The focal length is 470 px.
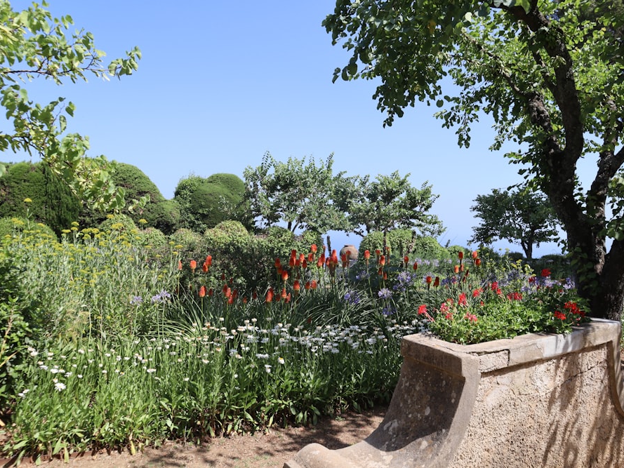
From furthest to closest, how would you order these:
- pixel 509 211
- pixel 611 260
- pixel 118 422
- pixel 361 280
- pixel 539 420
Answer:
pixel 509 211 > pixel 361 280 > pixel 611 260 > pixel 118 422 > pixel 539 420

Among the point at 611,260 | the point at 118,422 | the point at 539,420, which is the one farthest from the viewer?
the point at 611,260

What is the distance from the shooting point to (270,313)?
5400 millimetres

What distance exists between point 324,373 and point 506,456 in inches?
81.4

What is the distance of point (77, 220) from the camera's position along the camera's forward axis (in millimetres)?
15226

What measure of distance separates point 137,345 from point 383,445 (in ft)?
10.0

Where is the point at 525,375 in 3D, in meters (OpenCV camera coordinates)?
(1.36, 0.90, 2.98)

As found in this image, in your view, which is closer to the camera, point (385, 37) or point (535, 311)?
point (535, 311)

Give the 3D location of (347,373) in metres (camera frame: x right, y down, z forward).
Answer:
(0.36, 1.41, 4.78)

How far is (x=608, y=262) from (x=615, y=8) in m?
3.38

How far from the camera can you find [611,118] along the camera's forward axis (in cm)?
563

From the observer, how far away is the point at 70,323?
15.5 feet

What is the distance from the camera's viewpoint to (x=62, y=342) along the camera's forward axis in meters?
4.51

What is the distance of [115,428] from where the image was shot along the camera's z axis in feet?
12.4

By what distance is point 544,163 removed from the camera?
232 inches

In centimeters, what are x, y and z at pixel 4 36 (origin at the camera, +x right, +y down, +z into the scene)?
(-263, -169, 414)

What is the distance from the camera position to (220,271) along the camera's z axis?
8169 mm

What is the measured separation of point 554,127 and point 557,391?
509cm

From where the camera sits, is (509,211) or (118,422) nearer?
(118,422)

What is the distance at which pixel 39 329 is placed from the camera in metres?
4.25

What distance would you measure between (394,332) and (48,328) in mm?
3749

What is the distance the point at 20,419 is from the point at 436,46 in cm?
445
